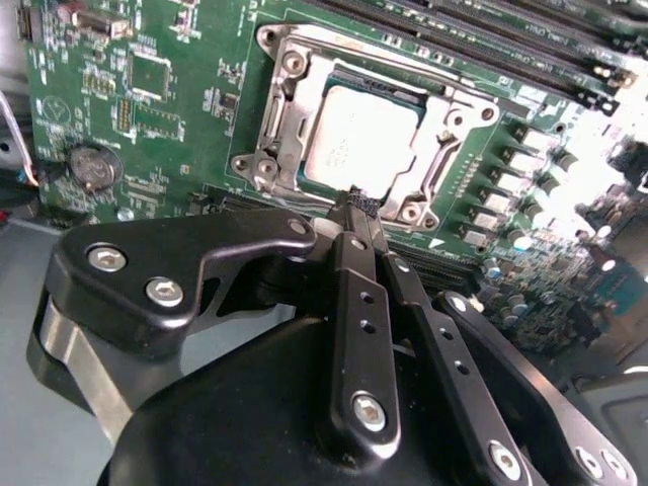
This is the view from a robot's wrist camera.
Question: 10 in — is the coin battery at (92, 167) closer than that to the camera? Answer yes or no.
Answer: yes

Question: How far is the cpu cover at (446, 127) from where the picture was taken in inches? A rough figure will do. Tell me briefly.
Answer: Estimated at 7 in.

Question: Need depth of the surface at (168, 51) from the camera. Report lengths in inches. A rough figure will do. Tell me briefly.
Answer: I'd estimate 6 in.

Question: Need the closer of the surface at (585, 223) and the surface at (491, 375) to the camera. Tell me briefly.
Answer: The surface at (491, 375) is closer.

